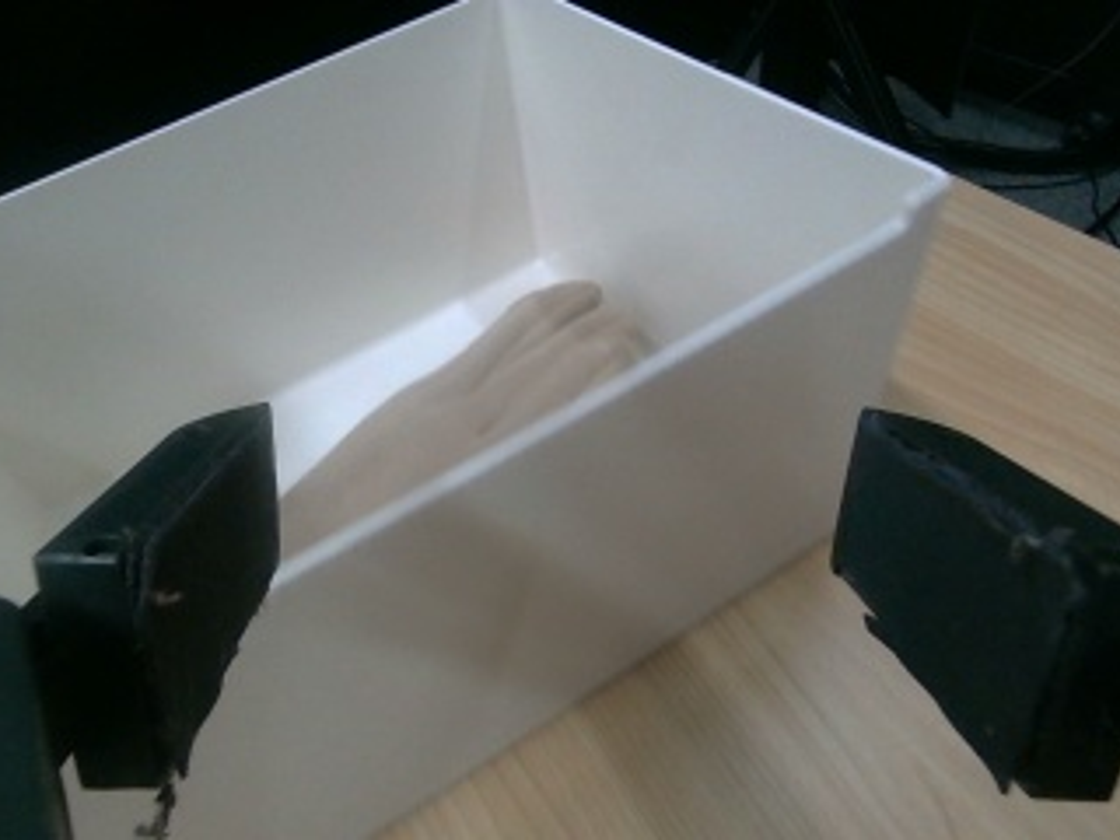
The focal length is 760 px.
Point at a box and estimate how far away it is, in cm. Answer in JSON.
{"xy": [278, 253], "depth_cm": 33.4}
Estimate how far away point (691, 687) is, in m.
0.254
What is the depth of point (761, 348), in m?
0.174
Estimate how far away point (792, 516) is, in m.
0.249
